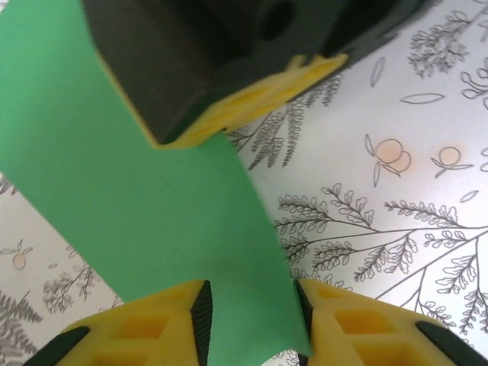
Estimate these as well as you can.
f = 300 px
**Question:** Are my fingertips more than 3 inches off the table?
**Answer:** no

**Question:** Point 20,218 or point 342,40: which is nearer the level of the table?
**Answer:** point 20,218

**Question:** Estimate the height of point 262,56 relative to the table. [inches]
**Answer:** approximately 2.9 inches

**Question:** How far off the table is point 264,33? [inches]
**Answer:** approximately 3.0 inches

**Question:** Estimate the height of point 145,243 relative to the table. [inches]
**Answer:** approximately 0.0 inches

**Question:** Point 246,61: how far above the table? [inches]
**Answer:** approximately 2.9 inches

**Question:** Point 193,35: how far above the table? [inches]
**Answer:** approximately 3.1 inches

